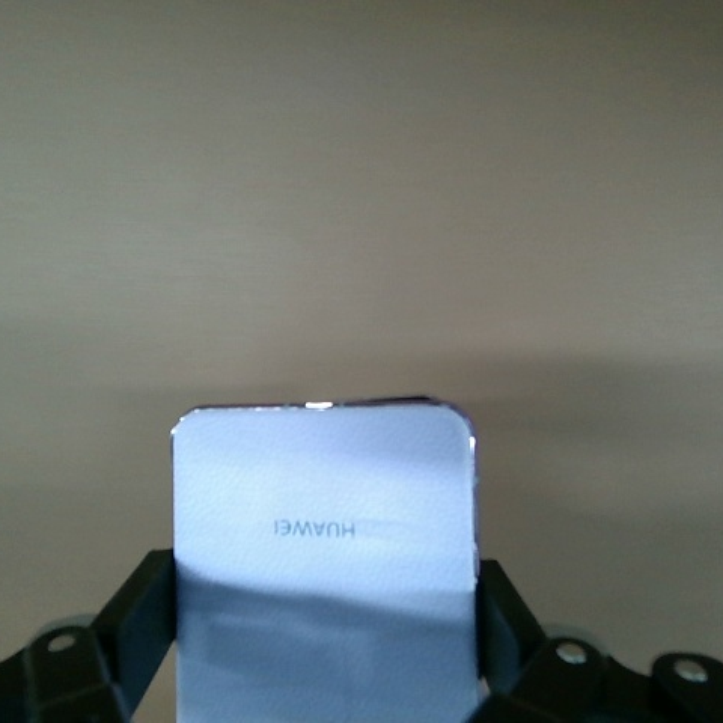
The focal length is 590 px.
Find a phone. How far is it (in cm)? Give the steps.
Location: (327, 556)
Endpoints: (177, 564), (478, 559)
Apparent size = √((478 - 177)² + (564 - 559)²) = 301 px
True size ≈ 6.8 cm
Distance from the camera = focal length · true size / apparent size = 590 · 6.8 / 301 = 13.3 cm
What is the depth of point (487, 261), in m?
0.21
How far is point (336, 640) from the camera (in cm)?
12.7
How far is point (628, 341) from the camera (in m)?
0.21
